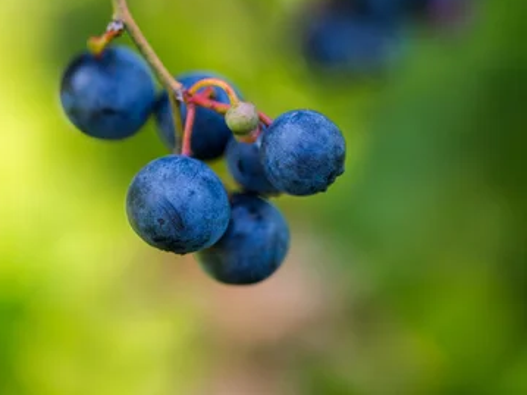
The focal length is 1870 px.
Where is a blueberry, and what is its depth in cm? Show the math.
Position in the image: (178, 204)
Opposite edges: (129, 185), (226, 225)
Apparent span = √((226 - 129)² + (225 - 185)²) = 105 px
Actual span ≈ 1.2 cm
Distance = focal length · actual span / apparent span = 1870 · 1.2 / 105 = 21.4 cm
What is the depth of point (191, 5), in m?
0.440
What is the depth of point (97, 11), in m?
0.445
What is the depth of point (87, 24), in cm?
44.8
